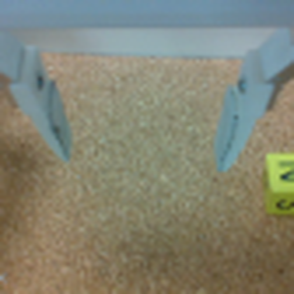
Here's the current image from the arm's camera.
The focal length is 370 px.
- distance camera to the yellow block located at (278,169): 25.7 cm
